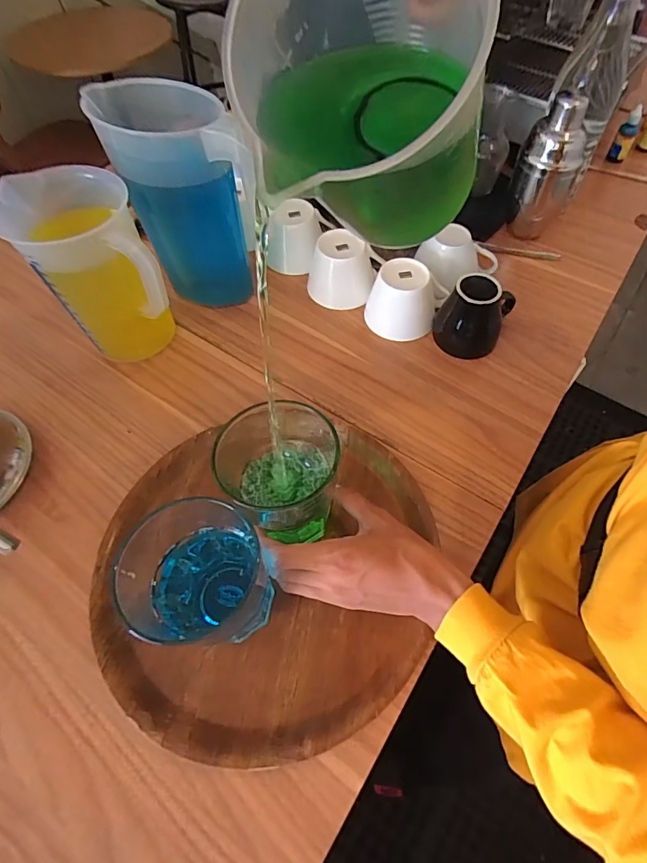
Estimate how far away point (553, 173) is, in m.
0.562
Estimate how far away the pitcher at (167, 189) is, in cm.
51.0
